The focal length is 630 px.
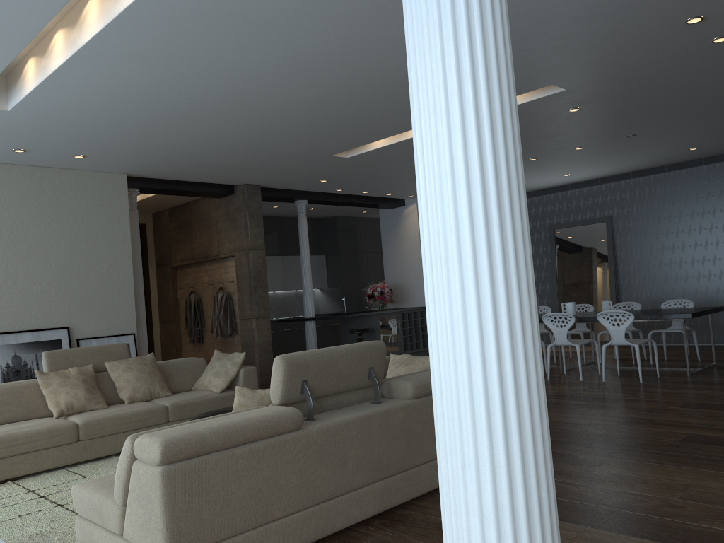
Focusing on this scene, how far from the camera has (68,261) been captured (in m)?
7.32

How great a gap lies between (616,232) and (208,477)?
32.7 ft

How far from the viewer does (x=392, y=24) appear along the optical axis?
4.16 m

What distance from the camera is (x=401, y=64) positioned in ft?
16.1

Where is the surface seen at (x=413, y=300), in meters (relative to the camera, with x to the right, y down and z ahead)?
(1.00, 0.56, 12.02)

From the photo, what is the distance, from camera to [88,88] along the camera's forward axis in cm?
487

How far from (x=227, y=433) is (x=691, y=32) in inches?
175

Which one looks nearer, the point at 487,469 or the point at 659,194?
the point at 487,469

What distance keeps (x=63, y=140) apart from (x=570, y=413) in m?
5.54

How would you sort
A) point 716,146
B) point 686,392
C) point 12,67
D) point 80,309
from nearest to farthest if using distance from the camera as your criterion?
point 12,67 < point 686,392 < point 80,309 < point 716,146

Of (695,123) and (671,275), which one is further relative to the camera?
(671,275)

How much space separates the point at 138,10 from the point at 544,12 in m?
2.57

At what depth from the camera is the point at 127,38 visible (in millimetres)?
4061

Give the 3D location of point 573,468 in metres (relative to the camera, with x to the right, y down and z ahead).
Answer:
(1.36, 1.27, 4.04)

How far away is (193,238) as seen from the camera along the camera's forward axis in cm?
1025

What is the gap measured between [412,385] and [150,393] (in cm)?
333

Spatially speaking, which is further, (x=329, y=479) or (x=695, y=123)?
(x=695, y=123)

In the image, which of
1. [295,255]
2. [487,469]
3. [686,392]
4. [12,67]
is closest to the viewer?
[487,469]

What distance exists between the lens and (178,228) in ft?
34.7

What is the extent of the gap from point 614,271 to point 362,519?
8997 millimetres

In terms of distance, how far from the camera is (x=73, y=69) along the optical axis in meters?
4.49

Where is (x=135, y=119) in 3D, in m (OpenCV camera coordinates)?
(-2.08, -1.39, 5.76)

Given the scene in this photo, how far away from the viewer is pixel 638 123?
742 centimetres
